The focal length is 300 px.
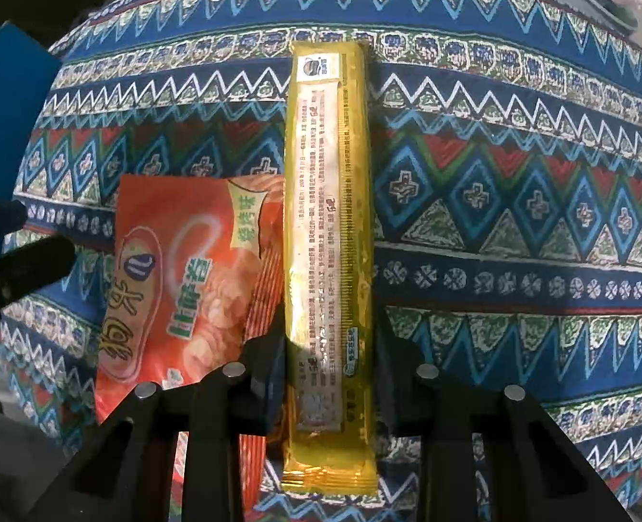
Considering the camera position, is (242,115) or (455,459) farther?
(242,115)

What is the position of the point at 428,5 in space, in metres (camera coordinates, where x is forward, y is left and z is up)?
(0.121, -0.065, 0.155)

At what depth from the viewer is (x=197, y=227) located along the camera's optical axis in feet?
0.398

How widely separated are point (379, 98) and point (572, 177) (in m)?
0.119

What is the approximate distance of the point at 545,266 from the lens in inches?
4.65

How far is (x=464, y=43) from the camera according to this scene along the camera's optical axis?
123mm

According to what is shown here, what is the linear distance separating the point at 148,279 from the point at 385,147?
127mm

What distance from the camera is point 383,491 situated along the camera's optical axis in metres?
0.112

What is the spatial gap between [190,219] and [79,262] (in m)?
0.112

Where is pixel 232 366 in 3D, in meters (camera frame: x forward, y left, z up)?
(0.080, 0.026, -0.031)

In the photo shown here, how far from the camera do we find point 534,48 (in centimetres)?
11.0

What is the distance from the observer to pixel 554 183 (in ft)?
0.389

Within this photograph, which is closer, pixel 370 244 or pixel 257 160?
pixel 370 244

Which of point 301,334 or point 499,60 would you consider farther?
point 499,60

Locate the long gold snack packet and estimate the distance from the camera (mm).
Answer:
(328, 238), 101 mm

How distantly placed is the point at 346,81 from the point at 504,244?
0.105 meters

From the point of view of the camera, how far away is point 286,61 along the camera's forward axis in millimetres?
141

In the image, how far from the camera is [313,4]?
13.5cm
